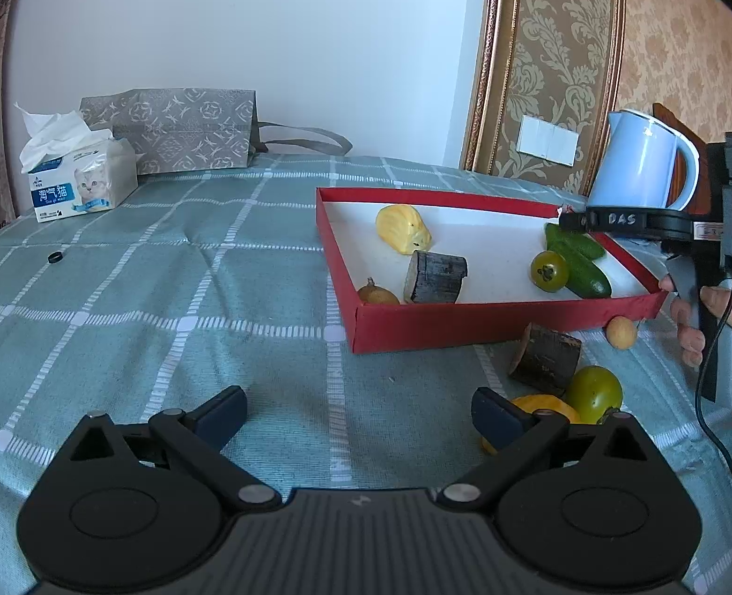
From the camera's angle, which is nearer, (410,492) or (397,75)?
(410,492)

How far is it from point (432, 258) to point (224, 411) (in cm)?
15.1

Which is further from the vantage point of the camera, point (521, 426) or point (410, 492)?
point (521, 426)

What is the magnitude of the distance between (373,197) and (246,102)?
0.26 metres

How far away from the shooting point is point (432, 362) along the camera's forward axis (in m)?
0.19

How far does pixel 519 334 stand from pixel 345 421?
0.420 ft

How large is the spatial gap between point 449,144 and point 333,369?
0.73 meters

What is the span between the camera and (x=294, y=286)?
0.784 feet

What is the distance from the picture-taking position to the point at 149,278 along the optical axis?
22.4cm

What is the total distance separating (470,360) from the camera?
7.79 inches

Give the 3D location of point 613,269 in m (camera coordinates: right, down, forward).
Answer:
(0.278, -0.033, 0.322)

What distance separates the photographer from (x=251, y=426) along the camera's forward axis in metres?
0.14

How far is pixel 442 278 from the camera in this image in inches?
8.27

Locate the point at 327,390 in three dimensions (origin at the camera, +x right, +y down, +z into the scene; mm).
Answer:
(-19, 46, 168)

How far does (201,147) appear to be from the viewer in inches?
16.69

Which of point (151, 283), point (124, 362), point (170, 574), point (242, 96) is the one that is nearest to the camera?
point (170, 574)

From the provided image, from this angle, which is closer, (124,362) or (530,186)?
(124,362)

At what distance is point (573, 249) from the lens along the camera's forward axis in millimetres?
288

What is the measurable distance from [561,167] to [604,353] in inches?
27.52

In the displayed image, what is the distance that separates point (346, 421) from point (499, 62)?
29.70 inches

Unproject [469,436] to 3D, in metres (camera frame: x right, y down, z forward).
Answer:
(0.050, 0.066, 0.153)

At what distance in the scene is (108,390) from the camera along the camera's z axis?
0.14m

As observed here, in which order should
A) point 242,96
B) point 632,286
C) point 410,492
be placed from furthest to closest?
point 242,96 → point 632,286 → point 410,492
